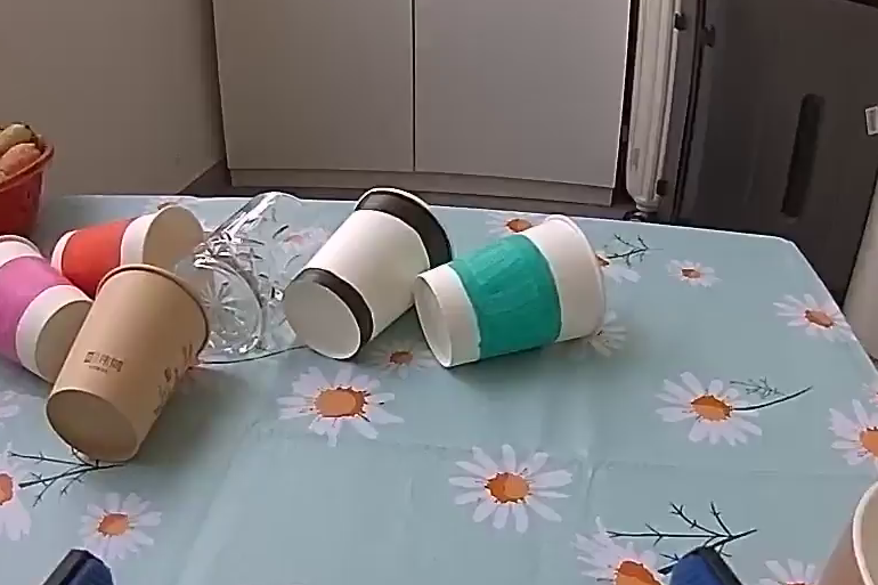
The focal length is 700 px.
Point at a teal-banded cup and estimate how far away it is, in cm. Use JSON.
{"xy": [523, 292], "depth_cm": 36.9}
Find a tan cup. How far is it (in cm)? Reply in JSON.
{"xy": [144, 333], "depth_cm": 33.6}
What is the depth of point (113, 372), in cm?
31.5
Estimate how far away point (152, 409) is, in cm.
33.3
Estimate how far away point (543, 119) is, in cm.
158.5
